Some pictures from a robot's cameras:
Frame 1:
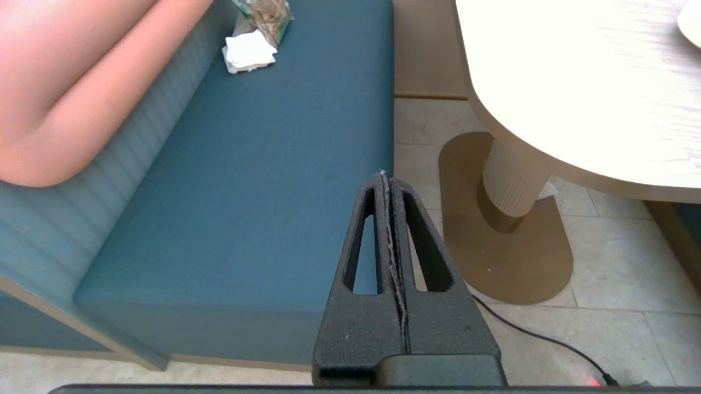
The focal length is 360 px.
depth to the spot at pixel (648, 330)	929 mm.
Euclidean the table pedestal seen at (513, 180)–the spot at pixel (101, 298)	940 mm.
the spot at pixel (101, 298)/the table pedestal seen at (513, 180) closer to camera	The spot at pixel (101, 298).
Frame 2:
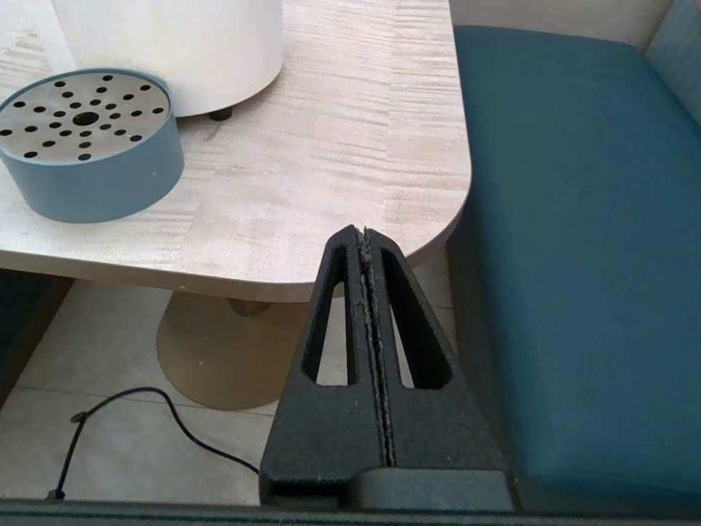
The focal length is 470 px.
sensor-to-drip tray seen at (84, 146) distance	289 mm.
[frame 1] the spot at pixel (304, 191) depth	707 mm.
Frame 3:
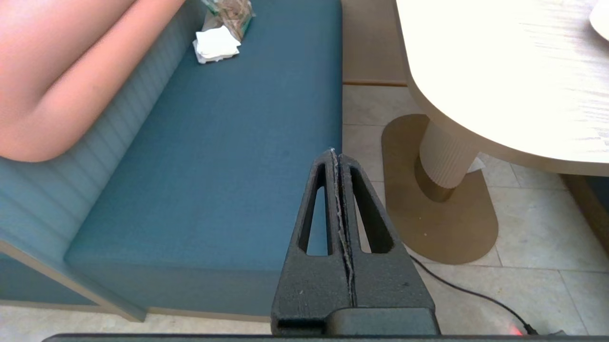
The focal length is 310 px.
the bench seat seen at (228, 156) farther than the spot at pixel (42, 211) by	162 mm.
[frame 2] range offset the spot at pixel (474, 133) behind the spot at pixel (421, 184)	552 mm.
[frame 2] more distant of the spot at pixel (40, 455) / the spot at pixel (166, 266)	The spot at pixel (40, 455).
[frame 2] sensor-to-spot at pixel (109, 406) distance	919 mm.
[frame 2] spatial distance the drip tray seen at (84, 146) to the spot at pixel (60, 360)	884 mm.
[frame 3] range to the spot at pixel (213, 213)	634 mm.
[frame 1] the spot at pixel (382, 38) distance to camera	1083 mm.
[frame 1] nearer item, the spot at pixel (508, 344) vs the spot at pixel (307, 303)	The spot at pixel (307, 303).
